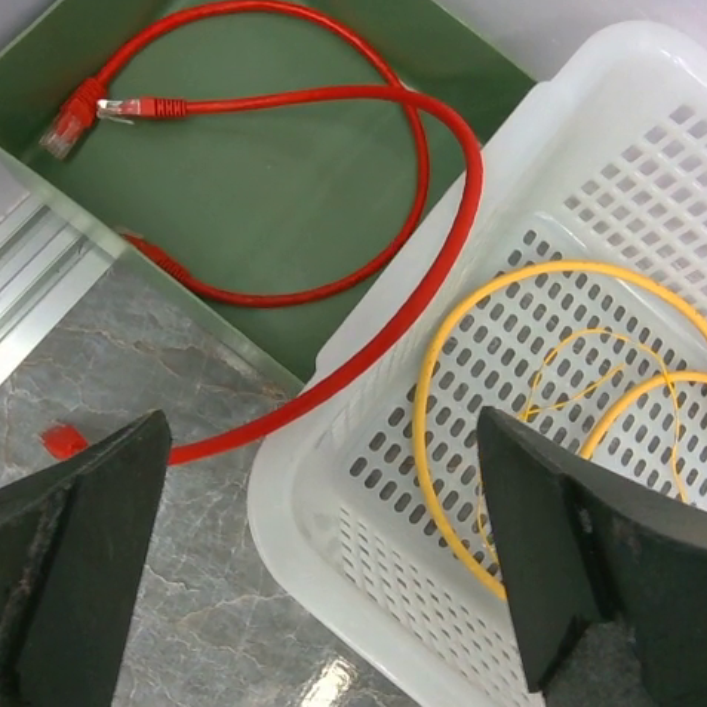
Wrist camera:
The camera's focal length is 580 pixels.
To slide the basket located at (644, 162) away from the centre of the photo, which side of it should I push, right or left?
left

The basket located at (644, 162) would end up on which side, left or right, if the picture were turned through 180°?
left

